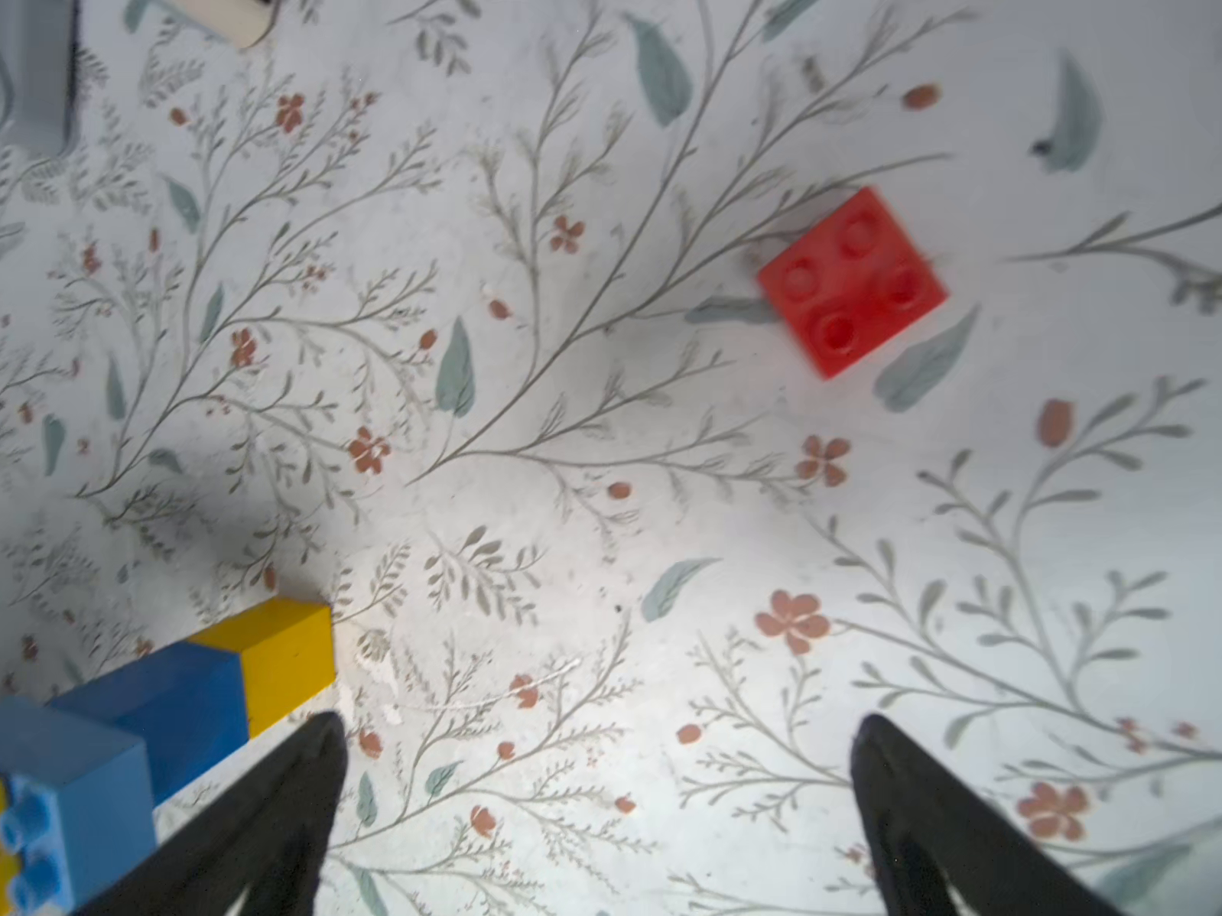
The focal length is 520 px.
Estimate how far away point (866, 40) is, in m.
0.136
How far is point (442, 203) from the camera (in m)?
0.182
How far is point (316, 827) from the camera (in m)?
0.085
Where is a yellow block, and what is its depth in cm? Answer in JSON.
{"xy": [277, 637], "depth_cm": 19.9}
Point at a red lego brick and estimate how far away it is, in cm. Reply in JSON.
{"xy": [853, 287], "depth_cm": 12.6}
